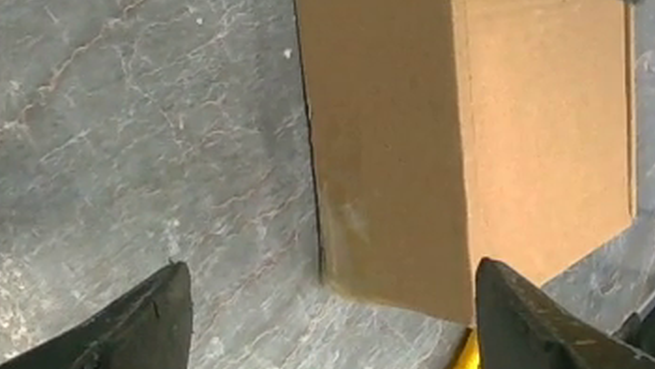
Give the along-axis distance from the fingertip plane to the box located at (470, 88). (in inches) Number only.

2.6

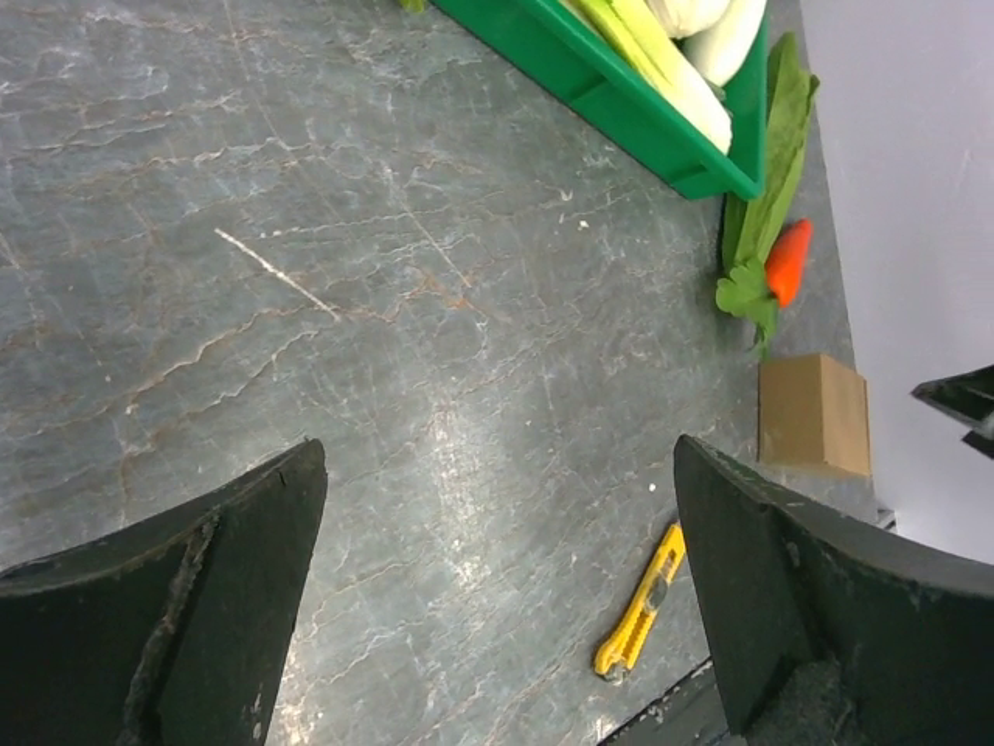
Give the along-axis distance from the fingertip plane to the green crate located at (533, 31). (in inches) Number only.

12.6

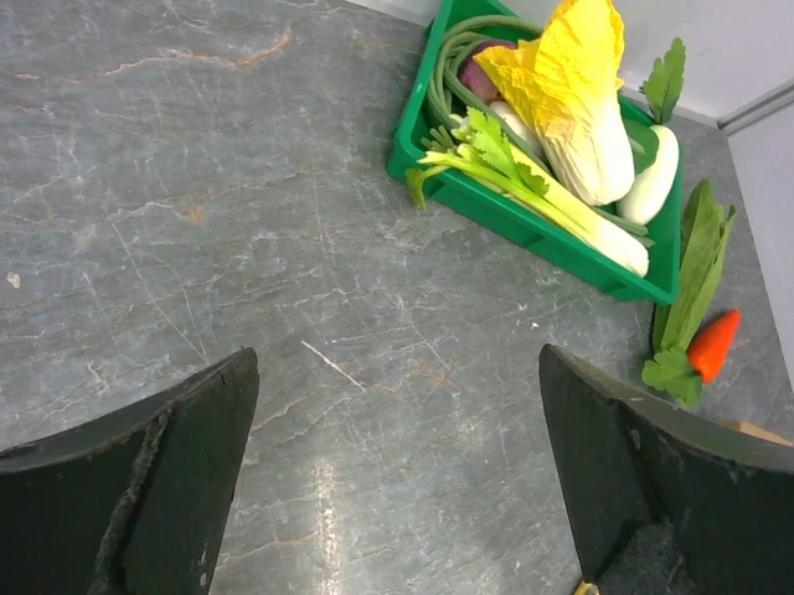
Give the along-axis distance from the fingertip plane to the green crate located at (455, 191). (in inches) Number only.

11.8

